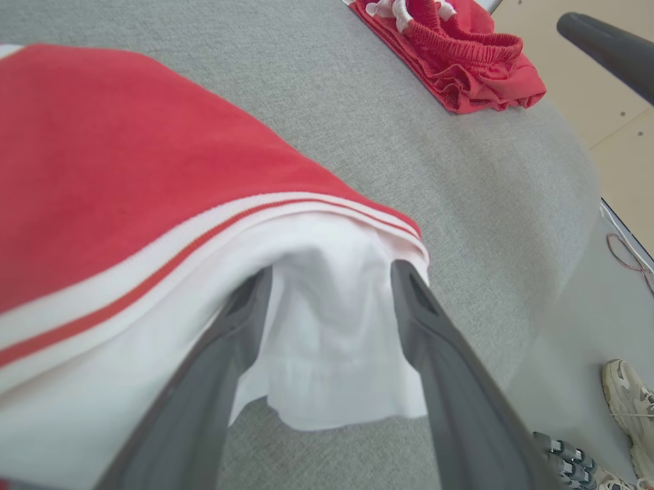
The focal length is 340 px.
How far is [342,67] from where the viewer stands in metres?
0.233

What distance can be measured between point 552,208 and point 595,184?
0.390 ft

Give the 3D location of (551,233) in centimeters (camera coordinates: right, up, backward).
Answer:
(18.6, 1.0, -27.2)

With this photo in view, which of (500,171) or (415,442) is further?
(500,171)

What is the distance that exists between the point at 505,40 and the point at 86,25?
30.5 centimetres

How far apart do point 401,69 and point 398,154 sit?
0.099m

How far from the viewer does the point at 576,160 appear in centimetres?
34.7

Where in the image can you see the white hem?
(335,354)

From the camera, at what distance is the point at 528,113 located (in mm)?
343

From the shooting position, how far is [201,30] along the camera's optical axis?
0.194 metres

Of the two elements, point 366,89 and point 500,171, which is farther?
point 500,171

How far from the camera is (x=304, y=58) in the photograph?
220 millimetres

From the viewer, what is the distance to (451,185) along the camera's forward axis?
236 millimetres

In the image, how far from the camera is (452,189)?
23.4 cm

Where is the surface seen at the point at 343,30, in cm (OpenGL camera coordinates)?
(1.3, 17.2, -25.8)

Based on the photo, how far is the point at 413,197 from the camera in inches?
8.39

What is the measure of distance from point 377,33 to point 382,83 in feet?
0.218

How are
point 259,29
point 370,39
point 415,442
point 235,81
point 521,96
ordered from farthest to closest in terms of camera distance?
point 521,96
point 370,39
point 259,29
point 235,81
point 415,442
